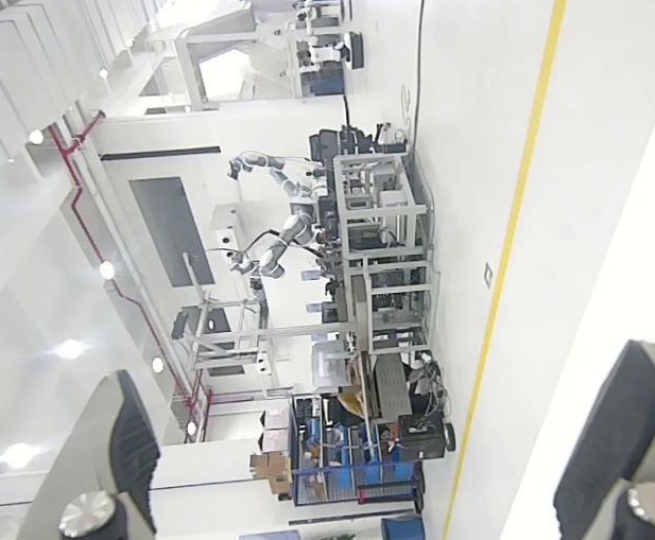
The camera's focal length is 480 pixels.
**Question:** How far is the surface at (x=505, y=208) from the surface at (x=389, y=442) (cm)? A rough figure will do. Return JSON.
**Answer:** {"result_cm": 287}

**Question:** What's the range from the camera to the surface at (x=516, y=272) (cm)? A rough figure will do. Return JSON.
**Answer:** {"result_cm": 238}

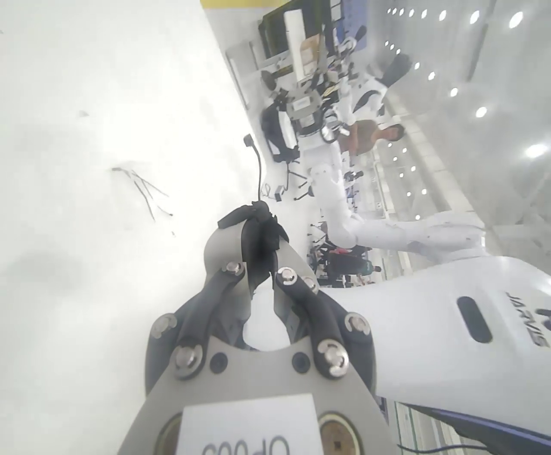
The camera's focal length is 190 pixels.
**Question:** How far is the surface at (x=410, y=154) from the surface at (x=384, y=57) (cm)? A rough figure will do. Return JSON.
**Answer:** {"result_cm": 252}

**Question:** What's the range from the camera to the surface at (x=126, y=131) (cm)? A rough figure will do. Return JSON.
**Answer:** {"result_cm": 31}

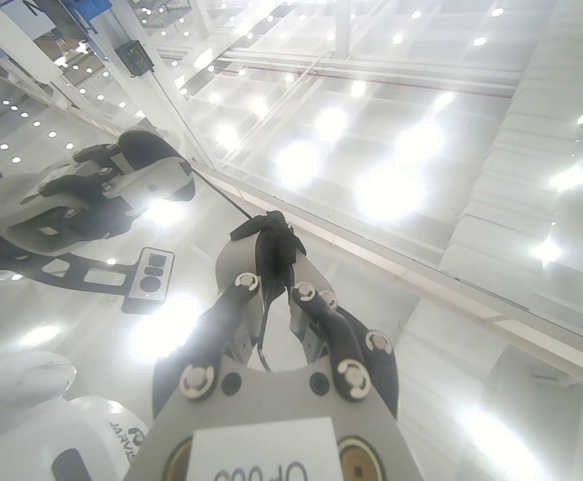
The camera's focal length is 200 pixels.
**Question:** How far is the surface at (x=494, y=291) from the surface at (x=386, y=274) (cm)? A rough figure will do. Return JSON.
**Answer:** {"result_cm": 183}

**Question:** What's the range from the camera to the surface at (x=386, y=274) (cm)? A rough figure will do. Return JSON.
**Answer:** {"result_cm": 469}

